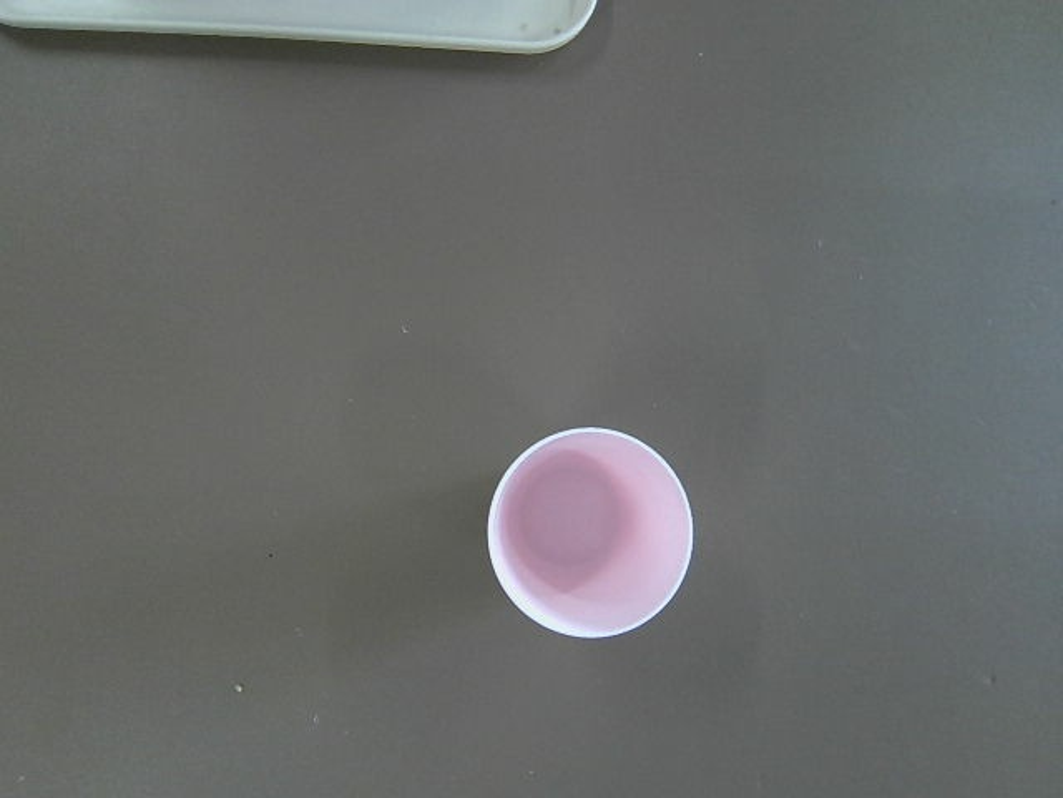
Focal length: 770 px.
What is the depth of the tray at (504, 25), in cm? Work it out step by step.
Actual size ≈ 25.6 cm
Opposite edges: (39, 26), (582, 26)
Apparent size = 582 − 39 = 543 px
Depth = focal length × actual size / apparent size = 770 × 25.6 / 543 = 36.3 cm
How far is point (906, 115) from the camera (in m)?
0.39
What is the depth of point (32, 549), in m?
0.35
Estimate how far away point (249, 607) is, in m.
0.35
